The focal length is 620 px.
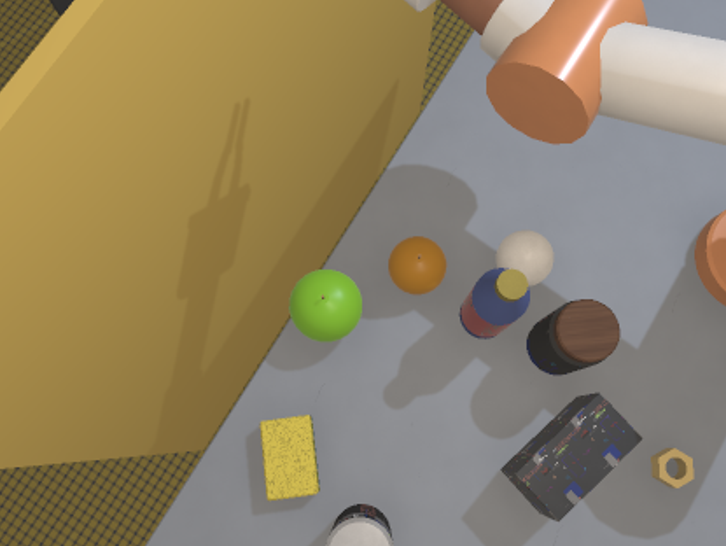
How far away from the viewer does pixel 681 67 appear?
0.505 m

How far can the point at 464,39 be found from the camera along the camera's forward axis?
1.917m

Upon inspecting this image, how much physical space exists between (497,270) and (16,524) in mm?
1535

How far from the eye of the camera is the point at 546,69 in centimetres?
52.0

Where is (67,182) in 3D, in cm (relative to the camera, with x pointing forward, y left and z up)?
(58.9, 27.5, 8.3)

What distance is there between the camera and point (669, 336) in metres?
0.731

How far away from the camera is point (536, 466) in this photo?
622 millimetres

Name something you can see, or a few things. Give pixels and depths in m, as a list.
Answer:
- sponge (289,457): 0.675 m
- bottle (495,303): 0.610 m

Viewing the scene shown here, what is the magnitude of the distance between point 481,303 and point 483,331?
74mm

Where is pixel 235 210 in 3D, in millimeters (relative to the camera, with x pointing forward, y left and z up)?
(983, 199, 96)

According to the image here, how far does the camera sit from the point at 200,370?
48.81 inches

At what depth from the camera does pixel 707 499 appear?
2.236ft

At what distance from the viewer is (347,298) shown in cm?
67.7
